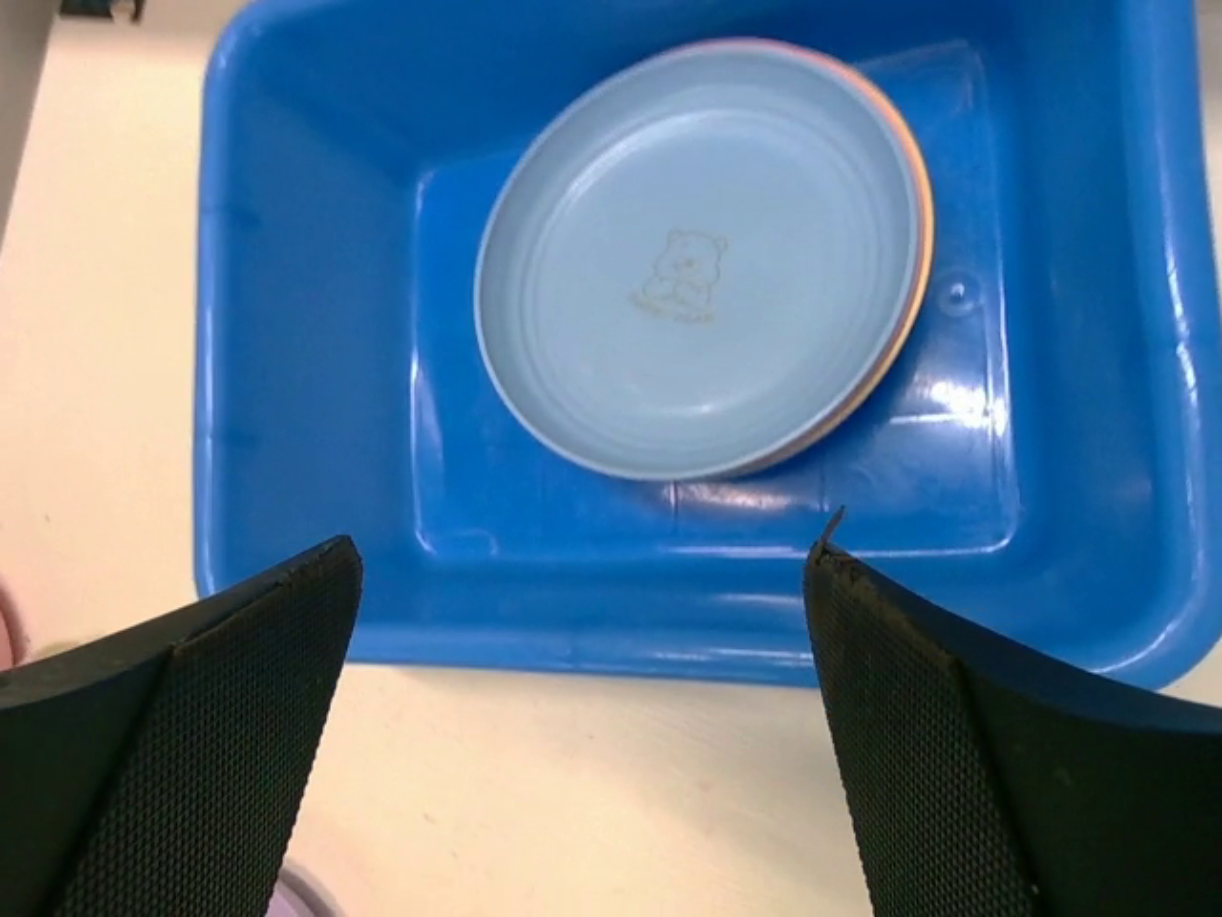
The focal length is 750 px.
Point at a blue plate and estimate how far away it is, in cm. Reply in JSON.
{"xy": [701, 272], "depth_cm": 36.3}
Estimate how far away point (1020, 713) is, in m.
0.070
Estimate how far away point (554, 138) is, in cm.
36.3
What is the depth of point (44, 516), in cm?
58.7
